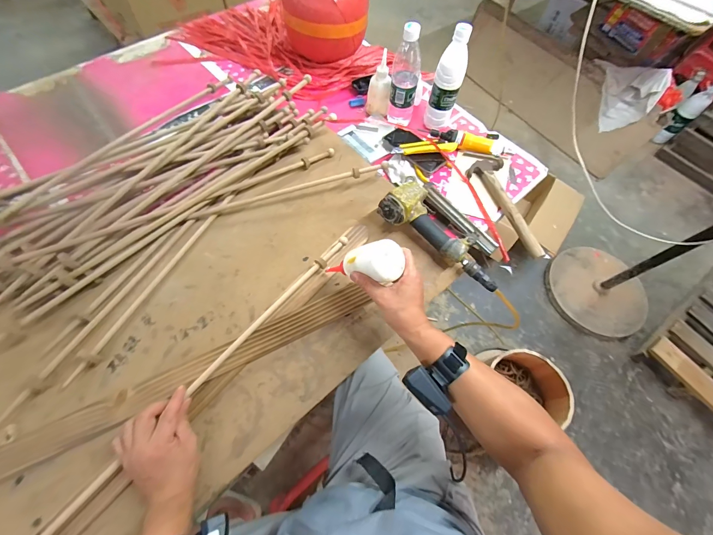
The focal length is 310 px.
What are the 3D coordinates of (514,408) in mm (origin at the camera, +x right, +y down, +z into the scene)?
(201, 179, 395)

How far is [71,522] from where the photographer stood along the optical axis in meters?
0.42

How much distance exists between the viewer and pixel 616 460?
3.316 ft

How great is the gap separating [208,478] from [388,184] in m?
0.63

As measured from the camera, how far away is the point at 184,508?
41.5 cm

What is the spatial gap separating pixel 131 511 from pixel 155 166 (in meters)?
0.60

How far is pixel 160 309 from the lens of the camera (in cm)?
56.7

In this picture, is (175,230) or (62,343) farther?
(175,230)

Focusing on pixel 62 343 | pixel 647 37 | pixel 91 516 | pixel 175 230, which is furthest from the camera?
pixel 647 37

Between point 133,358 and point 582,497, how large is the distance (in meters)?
0.64

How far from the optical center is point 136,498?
0.45 m

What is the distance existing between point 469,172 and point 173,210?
653mm

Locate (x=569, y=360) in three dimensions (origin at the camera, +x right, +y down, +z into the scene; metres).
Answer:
(0.776, 0.340, 1.131)

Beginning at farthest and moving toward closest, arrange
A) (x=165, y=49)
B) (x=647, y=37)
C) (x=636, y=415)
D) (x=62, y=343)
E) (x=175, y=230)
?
(x=647, y=37) → (x=636, y=415) → (x=165, y=49) → (x=175, y=230) → (x=62, y=343)

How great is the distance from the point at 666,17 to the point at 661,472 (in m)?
1.51

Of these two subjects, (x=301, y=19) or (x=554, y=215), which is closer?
(x=301, y=19)

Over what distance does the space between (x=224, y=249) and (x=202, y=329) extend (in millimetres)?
162

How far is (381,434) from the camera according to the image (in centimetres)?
57.6

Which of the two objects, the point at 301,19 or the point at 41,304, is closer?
the point at 41,304

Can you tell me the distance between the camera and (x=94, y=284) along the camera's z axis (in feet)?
1.88

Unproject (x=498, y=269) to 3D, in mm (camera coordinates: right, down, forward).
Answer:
(604, 7, 1319)

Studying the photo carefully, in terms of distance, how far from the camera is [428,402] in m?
0.43

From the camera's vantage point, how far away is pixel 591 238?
4.365 ft
